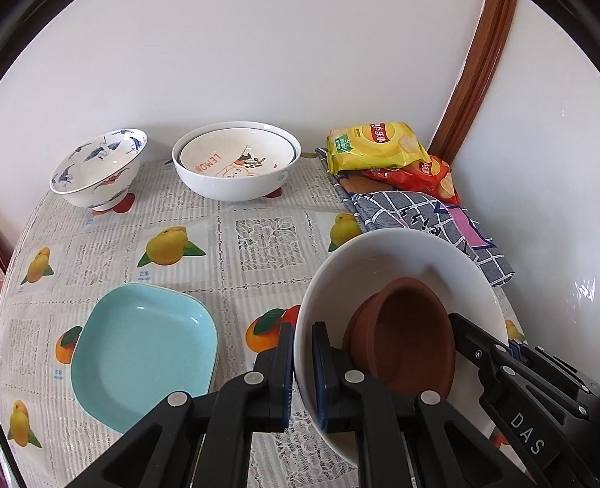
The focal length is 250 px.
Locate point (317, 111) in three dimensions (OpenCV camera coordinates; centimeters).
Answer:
(3.6, -27.3, 45.4)

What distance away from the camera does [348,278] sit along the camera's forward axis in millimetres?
120

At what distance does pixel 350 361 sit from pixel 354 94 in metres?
0.52

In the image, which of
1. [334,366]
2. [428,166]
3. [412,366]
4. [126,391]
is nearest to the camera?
[334,366]

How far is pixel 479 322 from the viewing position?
0.374 feet

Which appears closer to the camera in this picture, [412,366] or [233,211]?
[412,366]

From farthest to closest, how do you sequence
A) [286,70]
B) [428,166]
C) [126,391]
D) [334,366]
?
[428,166] → [286,70] → [126,391] → [334,366]

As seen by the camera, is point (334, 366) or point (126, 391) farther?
point (126, 391)

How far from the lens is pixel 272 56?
346mm

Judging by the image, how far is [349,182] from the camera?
1.405 ft

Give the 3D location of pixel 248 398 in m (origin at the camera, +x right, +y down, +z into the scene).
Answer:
(-0.016, 0.047, 0.065)

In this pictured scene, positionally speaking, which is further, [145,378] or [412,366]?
[145,378]

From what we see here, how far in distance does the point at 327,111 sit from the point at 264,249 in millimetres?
336

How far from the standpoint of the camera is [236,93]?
0.38 meters

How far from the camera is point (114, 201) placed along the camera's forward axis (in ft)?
1.02

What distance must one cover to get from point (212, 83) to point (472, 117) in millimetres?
599

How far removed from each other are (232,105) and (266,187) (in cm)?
21.2

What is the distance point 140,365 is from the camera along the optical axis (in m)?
0.18

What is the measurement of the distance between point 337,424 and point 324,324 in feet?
0.15

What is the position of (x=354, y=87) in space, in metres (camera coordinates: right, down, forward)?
(0.109, -0.326, 0.428)

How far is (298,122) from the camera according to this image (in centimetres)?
46.4

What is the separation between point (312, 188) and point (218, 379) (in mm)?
323

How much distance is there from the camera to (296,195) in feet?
1.29
